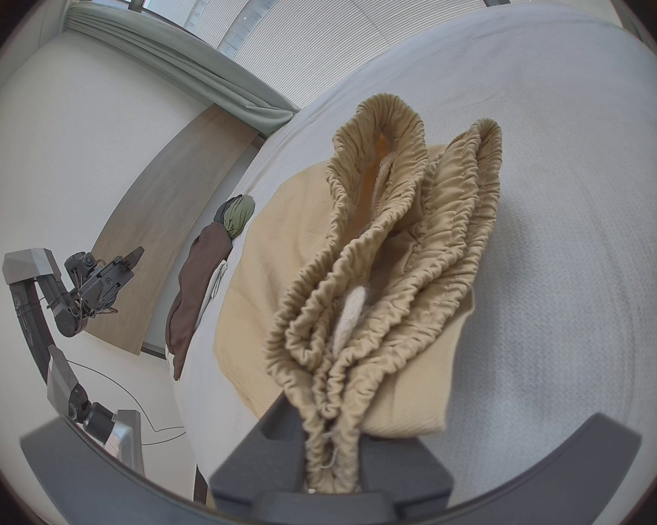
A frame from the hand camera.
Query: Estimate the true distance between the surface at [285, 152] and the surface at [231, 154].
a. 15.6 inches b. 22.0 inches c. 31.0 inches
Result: c.
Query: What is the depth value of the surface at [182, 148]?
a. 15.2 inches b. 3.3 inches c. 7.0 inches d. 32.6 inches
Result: d.
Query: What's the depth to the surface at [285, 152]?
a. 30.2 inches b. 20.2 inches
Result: b.
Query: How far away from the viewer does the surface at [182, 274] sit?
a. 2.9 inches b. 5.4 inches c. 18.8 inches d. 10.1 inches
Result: c.
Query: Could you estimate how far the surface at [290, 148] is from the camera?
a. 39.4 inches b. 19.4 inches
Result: b.
